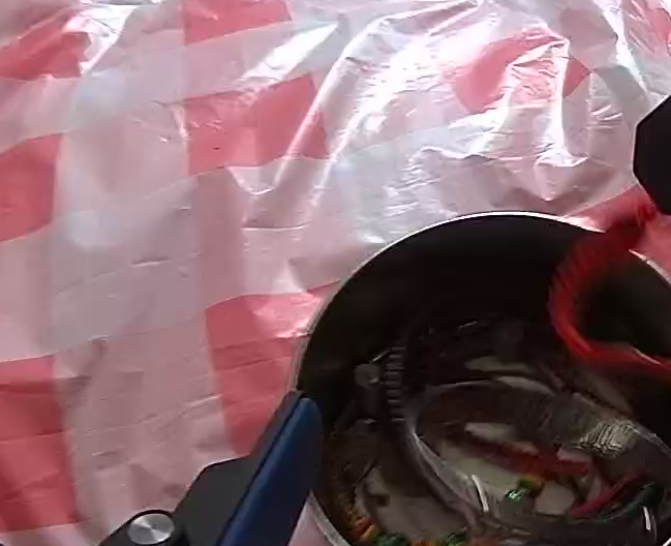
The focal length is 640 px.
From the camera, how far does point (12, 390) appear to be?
0.636ft

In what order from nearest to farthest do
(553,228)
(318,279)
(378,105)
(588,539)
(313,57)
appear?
(588,539)
(553,228)
(318,279)
(378,105)
(313,57)

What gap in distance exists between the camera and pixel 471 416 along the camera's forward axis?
0.158 m

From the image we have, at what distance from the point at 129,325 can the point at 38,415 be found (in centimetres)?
4.4

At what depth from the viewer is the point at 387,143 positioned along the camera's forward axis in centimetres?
24.0

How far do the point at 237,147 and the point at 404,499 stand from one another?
0.148 meters

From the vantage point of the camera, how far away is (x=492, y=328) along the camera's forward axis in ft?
0.570

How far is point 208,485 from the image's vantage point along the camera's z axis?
0.318ft

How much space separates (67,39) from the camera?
31.4 centimetres

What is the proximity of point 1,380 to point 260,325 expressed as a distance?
0.095 metres

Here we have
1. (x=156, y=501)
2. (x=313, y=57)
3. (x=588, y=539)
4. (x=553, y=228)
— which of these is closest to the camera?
(x=588, y=539)

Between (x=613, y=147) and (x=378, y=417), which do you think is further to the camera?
(x=613, y=147)

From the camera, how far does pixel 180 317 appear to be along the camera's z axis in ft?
0.661

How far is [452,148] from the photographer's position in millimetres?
234

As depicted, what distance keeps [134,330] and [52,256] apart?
0.050 m

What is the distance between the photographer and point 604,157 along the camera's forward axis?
0.218m

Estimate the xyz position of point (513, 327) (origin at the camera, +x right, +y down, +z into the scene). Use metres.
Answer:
(0.049, 0.015, 0.174)

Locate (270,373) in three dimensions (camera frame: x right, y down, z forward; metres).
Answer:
(-0.020, 0.030, 0.190)

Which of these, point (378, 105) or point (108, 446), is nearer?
point (108, 446)

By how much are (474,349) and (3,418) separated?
0.508 feet

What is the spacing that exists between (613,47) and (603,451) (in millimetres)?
181

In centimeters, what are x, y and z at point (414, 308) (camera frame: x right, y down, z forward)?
(2.0, 0.9, 16.6)

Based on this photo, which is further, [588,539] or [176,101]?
[176,101]
